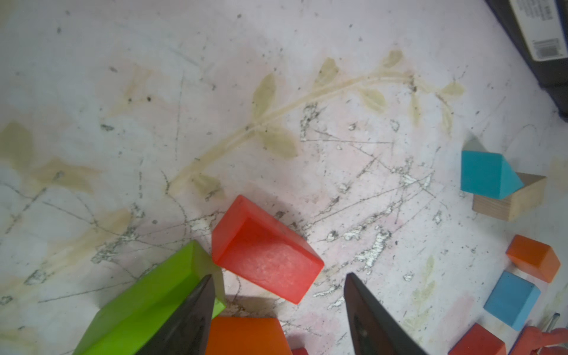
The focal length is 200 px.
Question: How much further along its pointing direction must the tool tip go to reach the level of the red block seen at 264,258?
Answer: about 0.5 in

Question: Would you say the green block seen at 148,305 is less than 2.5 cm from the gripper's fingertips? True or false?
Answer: false

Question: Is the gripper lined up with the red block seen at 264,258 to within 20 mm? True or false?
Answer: true

